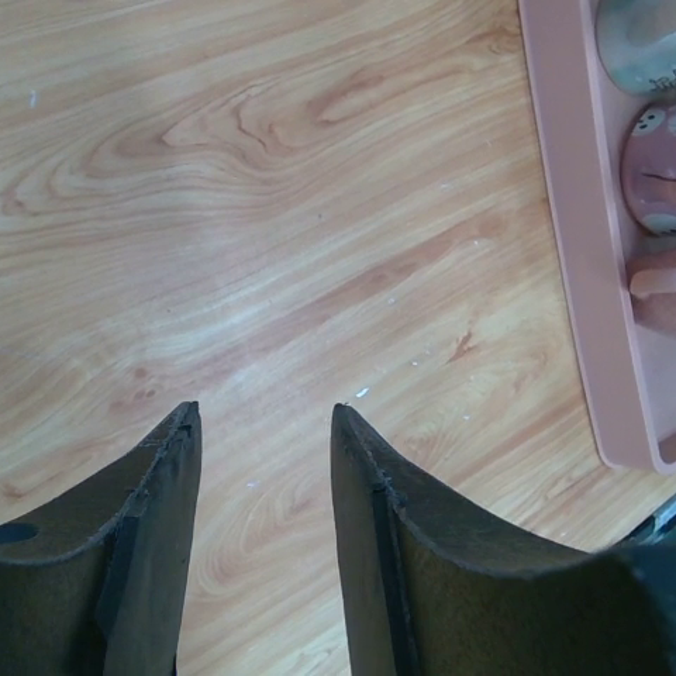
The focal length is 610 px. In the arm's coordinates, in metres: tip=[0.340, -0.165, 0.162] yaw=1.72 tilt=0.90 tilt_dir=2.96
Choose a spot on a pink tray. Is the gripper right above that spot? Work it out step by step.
Pink tray: at (675, 393)
Where the gripper would land: (142, 361)
Offset right in the image ≈ 0.379 m
Offset up in the image ≈ -0.031 m
Image right, in the arm's axes = (cos(yaw), sin(yaw)) = (cos(1.72), sin(1.72)) = (-0.149, 0.989)
Image up, in the arm's axes = (-sin(yaw), cos(yaw)) = (-0.989, -0.149)
Move = offset right × image right + offset up × image up = 0.379 × (-0.149, 0.989) + (-0.031) × (-0.989, -0.149) = (-0.026, 0.379) m
Goal = tip + move = (0.340, -0.165) + (-0.026, 0.379) = (0.314, 0.214) m
Distance to move = √((-0.026)² + 0.379²) = 0.380 m
Lined up (within 0.02 m)? 0.380 ≥ 0.02, so no
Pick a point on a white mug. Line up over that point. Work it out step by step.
White mug: at (675, 42)
Where the gripper would land: (142, 361)
Offset right in the image ≈ 0.271 m
Offset up in the image ≈ 0.172 m
Image right, in the arm's axes = (cos(yaw), sin(yaw)) = (cos(1.72), sin(1.72)) = (-0.149, 0.989)
Image up, in the arm's axes = (-sin(yaw), cos(yaw)) = (-0.989, -0.149)
Move = offset right × image right + offset up × image up = 0.271 × (-0.149, 0.989) + 0.172 × (-0.989, -0.149) = (-0.210, 0.242) m
Goal = tip + move = (0.340, -0.165) + (-0.210, 0.242) = (0.130, 0.077) m
Distance to move = √((-0.210)² + 0.242²) = 0.320 m
Lined up before the move (within 0.02 m)? 0.320 ≥ 0.02, so no
